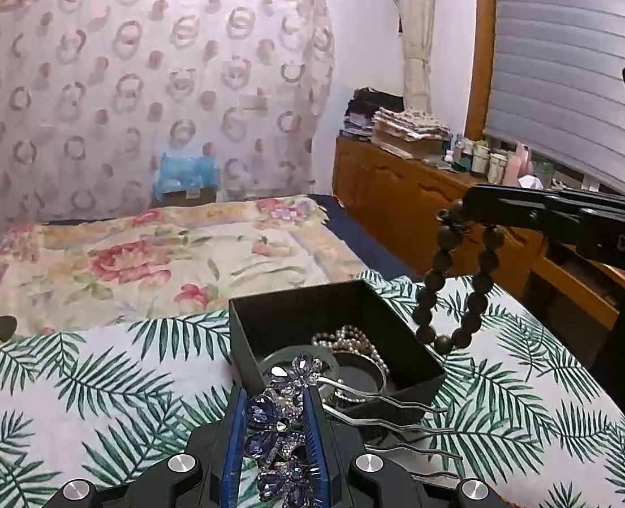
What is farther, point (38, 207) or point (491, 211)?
point (38, 207)

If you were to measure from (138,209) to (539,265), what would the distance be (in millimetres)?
2062

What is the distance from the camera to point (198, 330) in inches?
12.34

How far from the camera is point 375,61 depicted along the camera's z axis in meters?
2.102

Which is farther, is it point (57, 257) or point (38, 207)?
point (38, 207)

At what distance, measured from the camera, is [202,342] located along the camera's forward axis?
0.301 meters

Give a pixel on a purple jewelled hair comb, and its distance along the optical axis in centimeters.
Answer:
(282, 446), 10.9 centimeters

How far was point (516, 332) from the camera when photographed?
0.379 metres

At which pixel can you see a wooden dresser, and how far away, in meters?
[423, 209], 1.662 meters

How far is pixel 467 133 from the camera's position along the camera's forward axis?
5.918ft

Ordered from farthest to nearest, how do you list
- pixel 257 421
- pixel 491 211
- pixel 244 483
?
pixel 244 483, pixel 491 211, pixel 257 421

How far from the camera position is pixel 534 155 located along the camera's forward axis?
4.891 feet

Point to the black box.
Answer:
(395, 322)

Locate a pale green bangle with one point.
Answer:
(321, 356)

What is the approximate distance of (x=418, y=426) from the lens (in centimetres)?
24.4

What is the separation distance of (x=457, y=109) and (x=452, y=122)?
0.090 metres

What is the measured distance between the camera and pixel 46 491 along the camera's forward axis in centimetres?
14.0

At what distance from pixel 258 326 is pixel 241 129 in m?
1.923

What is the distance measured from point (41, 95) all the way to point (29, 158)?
0.370 metres

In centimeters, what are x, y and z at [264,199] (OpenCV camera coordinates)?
(-20.8, -24.2, 152.6)

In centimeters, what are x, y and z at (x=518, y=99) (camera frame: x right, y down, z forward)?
(111.5, -87.1, 151.1)
